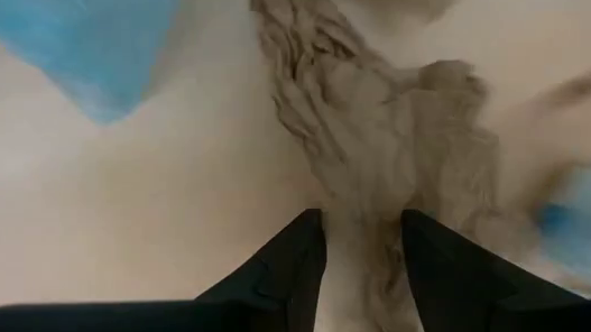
> Before approaching the blue bag @ [77, 11], how far must I move horizontally and vertically to be lined up? Round it. Don't use digits.
Six centimetres left, then six centimetres up
> Estimate how far from the lens the blue bag @ [77, 11] is. Round it. Don't use digits.
Eight centimetres
